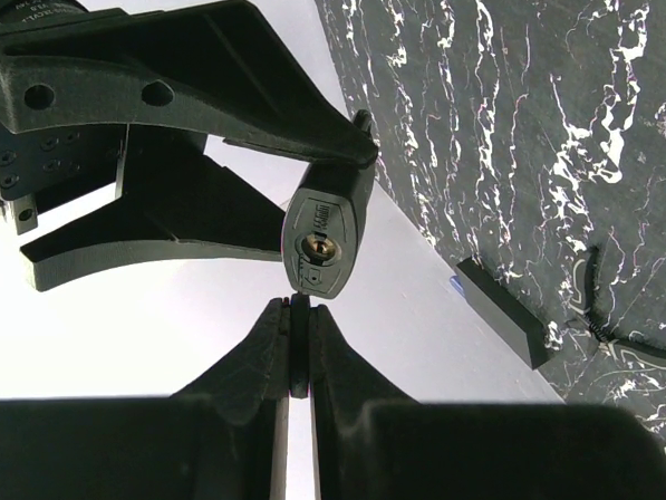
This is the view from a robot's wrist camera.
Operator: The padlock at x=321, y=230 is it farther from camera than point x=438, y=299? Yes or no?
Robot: No
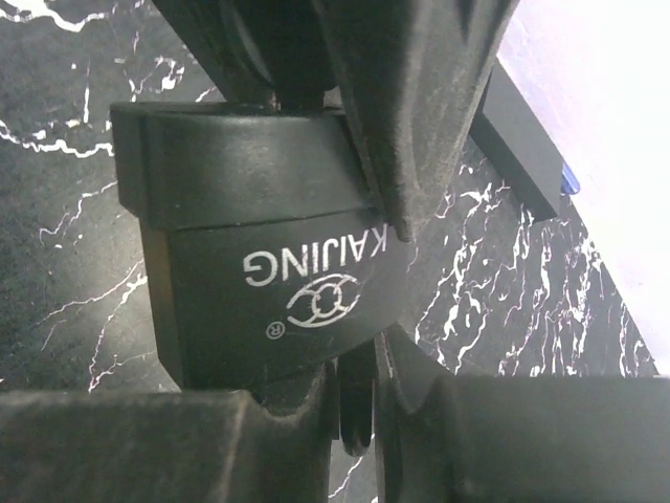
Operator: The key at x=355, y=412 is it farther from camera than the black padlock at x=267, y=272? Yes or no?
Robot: Yes
